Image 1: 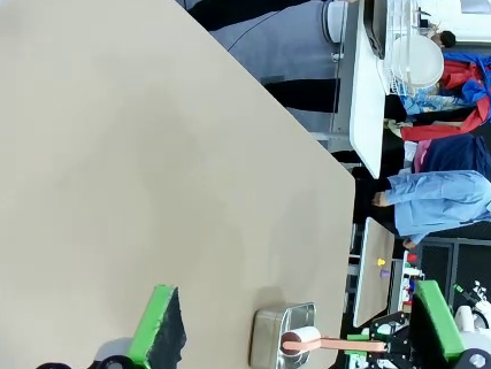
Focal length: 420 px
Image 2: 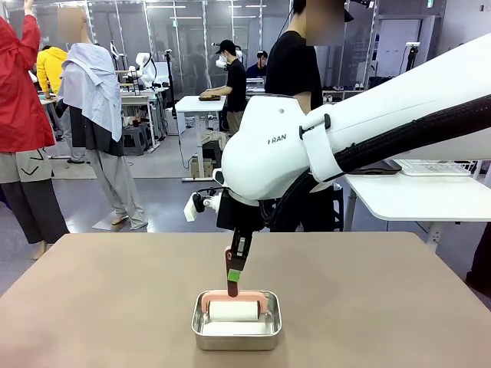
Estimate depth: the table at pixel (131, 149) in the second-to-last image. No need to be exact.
41 centimeters

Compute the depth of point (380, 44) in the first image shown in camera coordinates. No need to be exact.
148 centimeters

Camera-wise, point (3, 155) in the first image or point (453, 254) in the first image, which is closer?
Point (3, 155) in the first image

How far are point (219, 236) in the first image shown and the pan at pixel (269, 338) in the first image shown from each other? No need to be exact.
21 centimeters

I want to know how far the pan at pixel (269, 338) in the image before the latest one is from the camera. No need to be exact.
64 centimeters

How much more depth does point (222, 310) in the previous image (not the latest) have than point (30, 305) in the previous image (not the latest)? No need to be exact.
28 centimeters

